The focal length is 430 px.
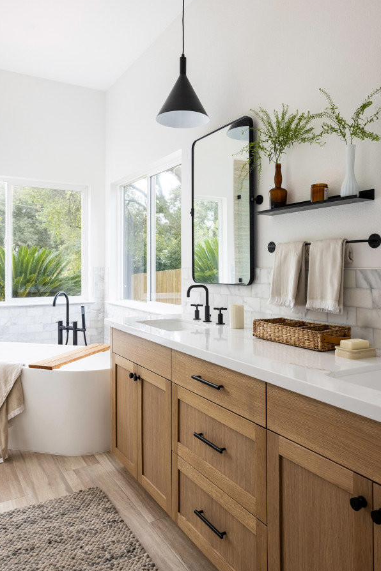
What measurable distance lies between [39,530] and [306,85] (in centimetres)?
245

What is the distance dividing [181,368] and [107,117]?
3.53 metres

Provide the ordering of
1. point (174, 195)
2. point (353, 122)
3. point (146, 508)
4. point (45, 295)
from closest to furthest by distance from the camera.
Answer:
point (353, 122)
point (146, 508)
point (174, 195)
point (45, 295)

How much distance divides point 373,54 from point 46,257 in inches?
139

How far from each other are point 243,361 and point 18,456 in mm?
2119

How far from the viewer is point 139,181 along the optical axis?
4.09 metres

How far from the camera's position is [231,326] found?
2272 mm

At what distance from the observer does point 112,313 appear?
175 inches

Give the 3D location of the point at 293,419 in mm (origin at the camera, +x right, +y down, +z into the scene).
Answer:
(298, 390, 1248)

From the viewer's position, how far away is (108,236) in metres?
4.55

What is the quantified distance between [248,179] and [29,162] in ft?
8.88

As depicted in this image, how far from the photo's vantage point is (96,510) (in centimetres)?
222

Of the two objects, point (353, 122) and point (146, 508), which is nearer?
point (353, 122)

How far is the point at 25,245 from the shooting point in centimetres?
426

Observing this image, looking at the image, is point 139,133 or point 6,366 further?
point 139,133

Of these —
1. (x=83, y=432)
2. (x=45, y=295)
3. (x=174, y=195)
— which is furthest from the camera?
(x=45, y=295)

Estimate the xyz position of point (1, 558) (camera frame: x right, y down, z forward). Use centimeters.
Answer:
(-81, 117, 187)

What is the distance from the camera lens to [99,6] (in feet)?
9.95

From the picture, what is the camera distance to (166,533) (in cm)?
203

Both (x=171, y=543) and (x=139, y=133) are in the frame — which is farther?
(x=139, y=133)

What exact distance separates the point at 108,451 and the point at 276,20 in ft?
9.17

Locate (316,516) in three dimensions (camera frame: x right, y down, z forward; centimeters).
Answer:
(34, 63, 118)

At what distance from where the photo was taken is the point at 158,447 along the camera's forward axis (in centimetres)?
209
